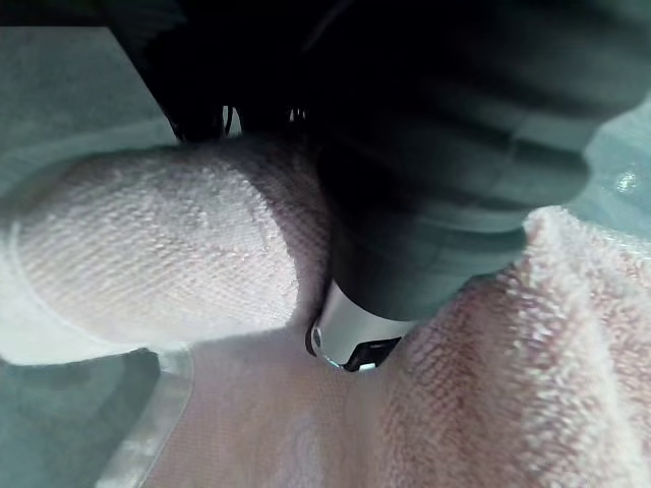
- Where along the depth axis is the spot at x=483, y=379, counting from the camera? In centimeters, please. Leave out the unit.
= 8.2
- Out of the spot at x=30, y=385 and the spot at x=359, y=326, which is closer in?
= spot at x=359, y=326
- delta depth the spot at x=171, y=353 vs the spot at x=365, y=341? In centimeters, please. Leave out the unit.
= 6.6
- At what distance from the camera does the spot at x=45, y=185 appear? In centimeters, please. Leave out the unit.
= 7.5
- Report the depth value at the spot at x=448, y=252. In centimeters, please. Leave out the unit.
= 6.7
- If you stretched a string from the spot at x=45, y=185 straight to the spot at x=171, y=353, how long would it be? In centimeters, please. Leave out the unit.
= 9.5
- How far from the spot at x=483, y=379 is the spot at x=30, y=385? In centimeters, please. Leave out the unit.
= 30.4
